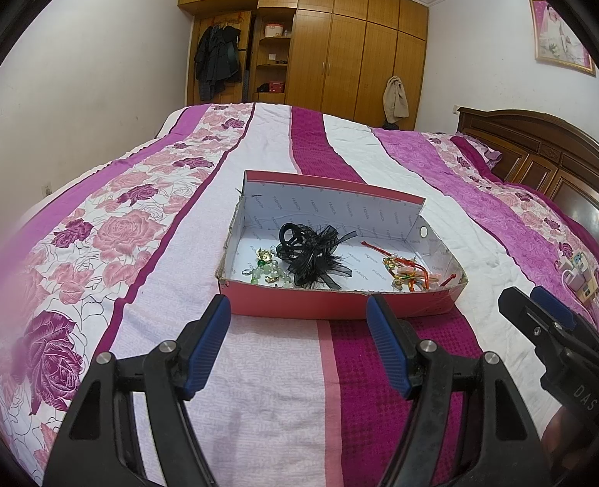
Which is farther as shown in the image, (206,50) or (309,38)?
(206,50)

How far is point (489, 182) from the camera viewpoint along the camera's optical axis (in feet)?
3.097

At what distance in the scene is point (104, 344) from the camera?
0.147 meters

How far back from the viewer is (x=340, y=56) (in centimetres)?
195.7

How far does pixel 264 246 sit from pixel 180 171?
0.332 metres

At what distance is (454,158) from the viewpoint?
1152 mm

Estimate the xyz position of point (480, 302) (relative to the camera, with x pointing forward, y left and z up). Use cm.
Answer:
(25.5, -25.6, -8.5)

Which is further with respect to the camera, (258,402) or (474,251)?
(474,251)

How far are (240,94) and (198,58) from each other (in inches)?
31.77

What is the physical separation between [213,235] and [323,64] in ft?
8.497

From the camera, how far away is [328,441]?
5.04 inches

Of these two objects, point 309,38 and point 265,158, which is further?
point 309,38

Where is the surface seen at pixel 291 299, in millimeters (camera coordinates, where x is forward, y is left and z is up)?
(198, 7, -47)

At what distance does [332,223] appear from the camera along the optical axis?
0.351m

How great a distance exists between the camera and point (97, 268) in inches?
8.63

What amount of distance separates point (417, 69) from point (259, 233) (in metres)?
3.022

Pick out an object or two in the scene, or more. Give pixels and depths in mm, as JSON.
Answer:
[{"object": "pink box", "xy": [338, 302], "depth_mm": 204}, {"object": "bed", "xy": [269, 379], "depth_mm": 166}]

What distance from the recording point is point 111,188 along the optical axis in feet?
1.285
